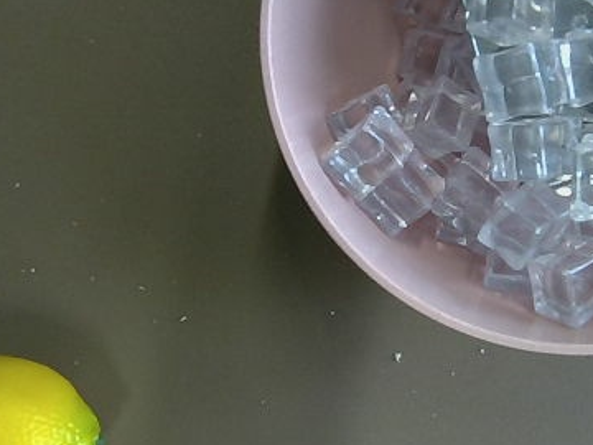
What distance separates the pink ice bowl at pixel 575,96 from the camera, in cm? 24.2 cm.
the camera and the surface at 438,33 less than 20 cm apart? No.
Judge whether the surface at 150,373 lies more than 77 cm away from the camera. No.
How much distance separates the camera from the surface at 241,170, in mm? 354 mm.
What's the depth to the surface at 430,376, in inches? 13.4 in.
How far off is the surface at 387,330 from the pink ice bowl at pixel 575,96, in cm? 14.5 cm.
